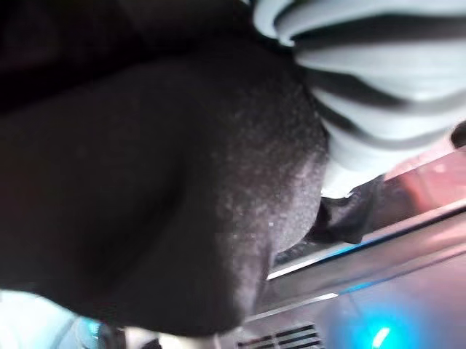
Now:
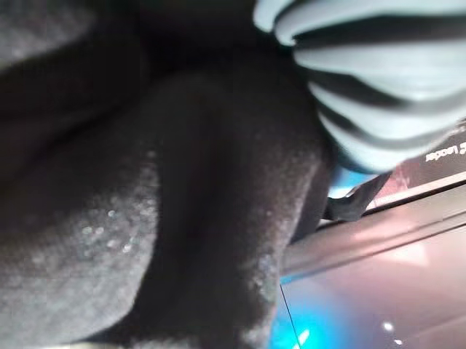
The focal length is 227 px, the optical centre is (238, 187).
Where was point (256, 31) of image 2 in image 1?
on the gripper
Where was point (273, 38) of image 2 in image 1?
on the gripper
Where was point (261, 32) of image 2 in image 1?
on the gripper
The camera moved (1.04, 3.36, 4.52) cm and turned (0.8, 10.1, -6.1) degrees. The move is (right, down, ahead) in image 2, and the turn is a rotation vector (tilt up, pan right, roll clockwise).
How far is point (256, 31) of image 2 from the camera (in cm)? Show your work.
In image 1: it moves with the camera, so can't triangulate
Depth by eye ≈ 8.0 cm
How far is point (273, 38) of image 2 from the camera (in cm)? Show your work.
In image 1: it moves with the camera, so can't triangulate
Depth by eye ≈ 8.3 cm
